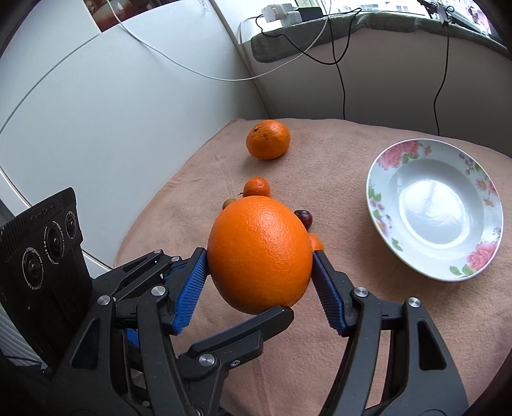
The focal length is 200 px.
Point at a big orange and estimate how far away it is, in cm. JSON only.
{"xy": [260, 254], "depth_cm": 9.1}
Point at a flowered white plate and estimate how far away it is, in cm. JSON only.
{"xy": [425, 184], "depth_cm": 16.9}
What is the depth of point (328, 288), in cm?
8.2
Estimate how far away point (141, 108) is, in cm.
31.2
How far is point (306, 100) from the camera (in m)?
0.464
